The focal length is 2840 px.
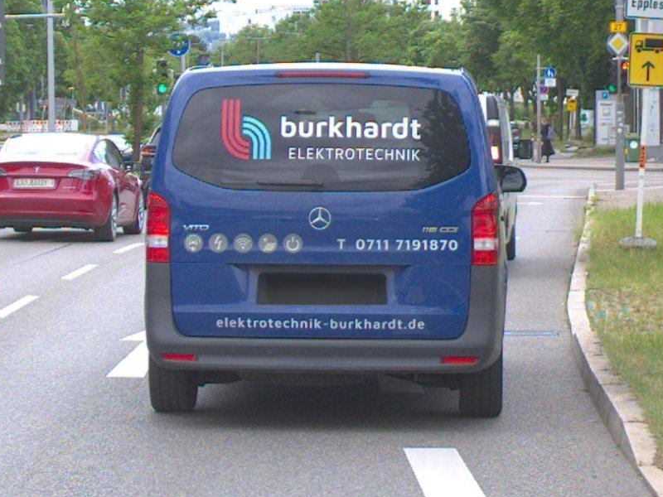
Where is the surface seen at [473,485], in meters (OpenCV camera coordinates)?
(0.63, 1.03, 12.52)

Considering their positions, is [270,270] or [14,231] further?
[14,231]

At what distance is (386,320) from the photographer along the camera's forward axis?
549 inches

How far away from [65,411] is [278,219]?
2.27 meters

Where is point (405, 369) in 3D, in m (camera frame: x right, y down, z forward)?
(0.36, 0.58, 13.87)

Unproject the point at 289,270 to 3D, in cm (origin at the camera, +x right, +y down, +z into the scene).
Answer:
(-20, 11, 1395)

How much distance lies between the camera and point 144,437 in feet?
46.4

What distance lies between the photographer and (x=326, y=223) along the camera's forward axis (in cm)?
1385

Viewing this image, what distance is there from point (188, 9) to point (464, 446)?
49882 mm

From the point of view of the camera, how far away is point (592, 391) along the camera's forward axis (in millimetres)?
17188

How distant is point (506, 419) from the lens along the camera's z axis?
1464cm

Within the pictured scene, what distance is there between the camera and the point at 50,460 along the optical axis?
13.3 meters

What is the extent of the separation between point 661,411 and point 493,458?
127 cm

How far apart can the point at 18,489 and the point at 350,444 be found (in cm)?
257

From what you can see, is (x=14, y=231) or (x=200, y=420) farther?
(x=14, y=231)

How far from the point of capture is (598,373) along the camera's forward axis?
18438 mm

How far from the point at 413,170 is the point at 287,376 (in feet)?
3.86

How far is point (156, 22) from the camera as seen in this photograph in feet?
209

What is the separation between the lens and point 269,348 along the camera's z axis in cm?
1396

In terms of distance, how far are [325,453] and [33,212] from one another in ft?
75.8
